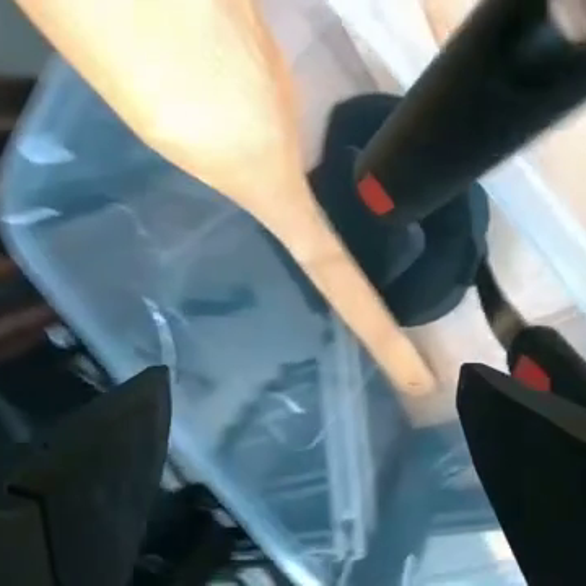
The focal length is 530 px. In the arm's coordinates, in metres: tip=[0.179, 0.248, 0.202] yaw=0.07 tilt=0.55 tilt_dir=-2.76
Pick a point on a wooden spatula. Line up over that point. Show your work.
Wooden spatula: at (178, 57)
Going straight down, the gripper lands at: (504, 152)
Error right in the picture ≈ -0.086 m
Error up in the picture ≈ 0.052 m
Picture right, in the arm's axes = (cos(yaw), sin(yaw)) = (cos(0.07), sin(0.07)) = (0.998, 0.070)
Picture up, in the arm's axes = (-sin(yaw), cos(yaw)) = (-0.070, 0.998)
Move = error right · picture right + error up · picture up = -0.086 · (0.998, 0.070) + 0.052 · (-0.070, 0.998) = (-0.089, 0.046) m
Target = tip + move = (0.179, 0.248) + (-0.089, 0.046) = (0.090, 0.294) m
Length of the move = √((-0.089)² + 0.046²) = 0.100 m
Lined up to begin with (within 0.02 m)? 0.100 ≥ 0.02, so no
